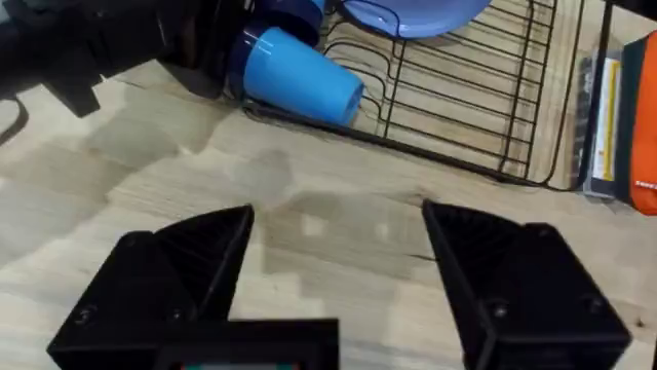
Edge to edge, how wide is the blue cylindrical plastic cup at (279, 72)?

6.5 centimetres

